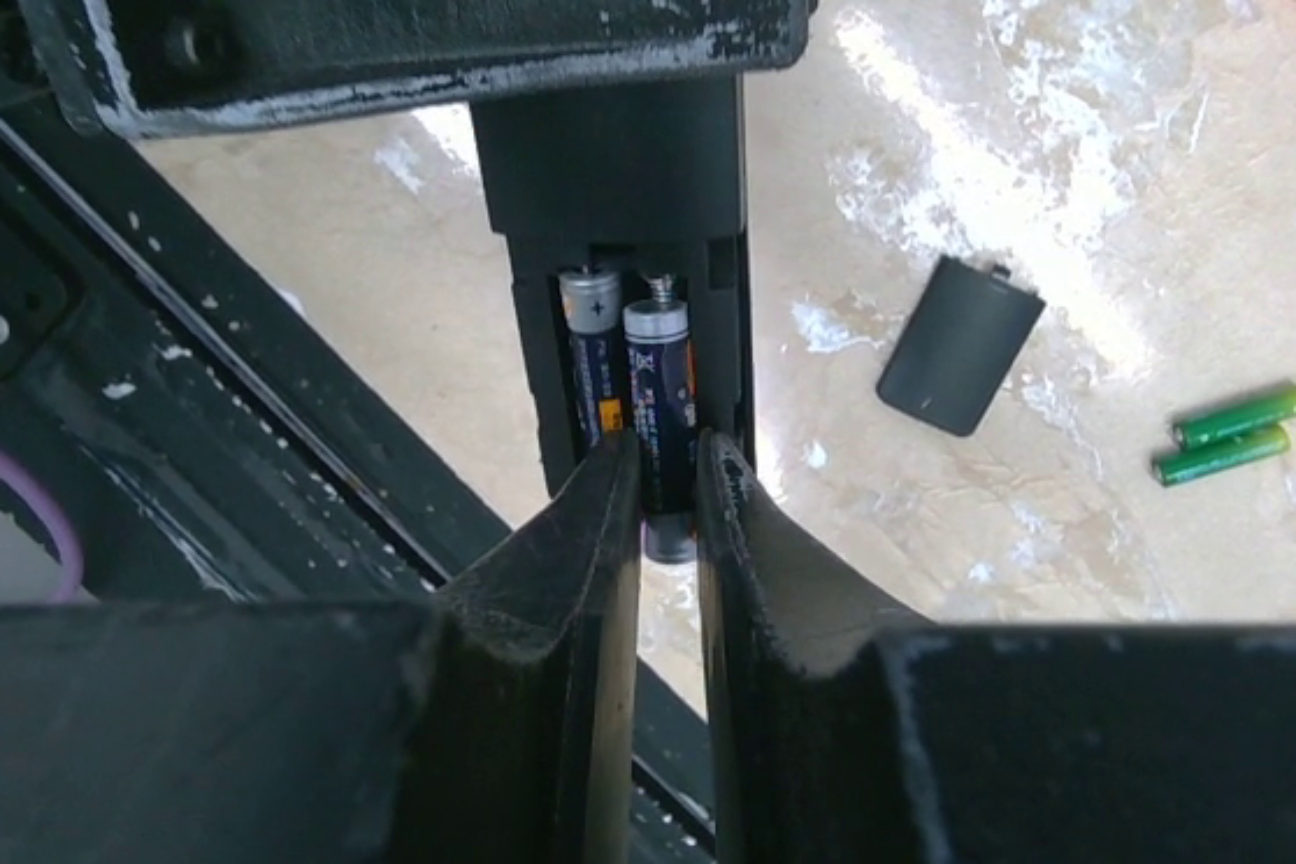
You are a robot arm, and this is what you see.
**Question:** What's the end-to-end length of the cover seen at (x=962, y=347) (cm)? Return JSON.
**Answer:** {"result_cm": 5.9}

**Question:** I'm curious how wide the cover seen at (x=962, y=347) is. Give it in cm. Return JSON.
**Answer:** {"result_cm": 3.9}

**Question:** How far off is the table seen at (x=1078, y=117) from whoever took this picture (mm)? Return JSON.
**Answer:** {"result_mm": 298}

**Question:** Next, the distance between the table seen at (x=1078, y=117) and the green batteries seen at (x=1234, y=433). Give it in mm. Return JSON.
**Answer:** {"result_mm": 121}

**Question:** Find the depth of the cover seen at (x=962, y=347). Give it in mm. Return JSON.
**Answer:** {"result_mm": 314}

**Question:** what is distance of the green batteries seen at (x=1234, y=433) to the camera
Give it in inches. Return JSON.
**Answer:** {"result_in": 12.2}

